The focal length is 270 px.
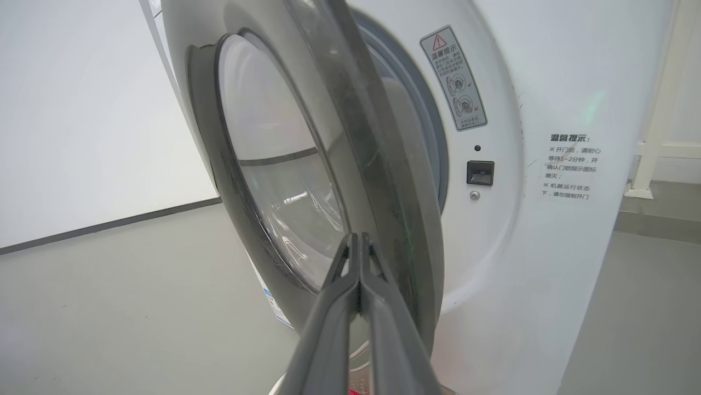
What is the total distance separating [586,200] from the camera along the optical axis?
0.638 feet

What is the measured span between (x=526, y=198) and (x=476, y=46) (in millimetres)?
133

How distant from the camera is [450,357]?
379 millimetres

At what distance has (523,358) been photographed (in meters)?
0.30

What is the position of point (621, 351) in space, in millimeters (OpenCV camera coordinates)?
(548, 268, 510)

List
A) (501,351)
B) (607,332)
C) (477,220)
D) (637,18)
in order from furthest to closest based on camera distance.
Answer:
(607,332), (501,351), (477,220), (637,18)

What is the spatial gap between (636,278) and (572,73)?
0.81 m

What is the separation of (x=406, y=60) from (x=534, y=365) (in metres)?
0.35

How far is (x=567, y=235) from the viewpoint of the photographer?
214 millimetres

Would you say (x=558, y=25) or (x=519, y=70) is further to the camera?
(x=519, y=70)

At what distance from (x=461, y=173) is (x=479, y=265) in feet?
0.35

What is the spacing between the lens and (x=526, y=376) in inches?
12.18

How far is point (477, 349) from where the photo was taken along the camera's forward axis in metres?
0.34

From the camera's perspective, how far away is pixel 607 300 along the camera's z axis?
615mm

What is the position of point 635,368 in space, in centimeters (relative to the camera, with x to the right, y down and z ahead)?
(54.6, 28.6, 47.9)

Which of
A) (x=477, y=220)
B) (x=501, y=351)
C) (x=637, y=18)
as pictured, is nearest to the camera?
(x=637, y=18)

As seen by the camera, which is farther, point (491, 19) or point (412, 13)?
point (412, 13)

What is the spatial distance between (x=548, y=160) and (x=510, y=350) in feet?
0.74

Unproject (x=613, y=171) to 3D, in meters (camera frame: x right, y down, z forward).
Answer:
(0.181, -0.032, 0.177)

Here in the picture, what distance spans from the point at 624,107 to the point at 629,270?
2.619ft

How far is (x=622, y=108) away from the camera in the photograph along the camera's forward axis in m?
0.16

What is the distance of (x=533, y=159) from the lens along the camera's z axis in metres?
0.21
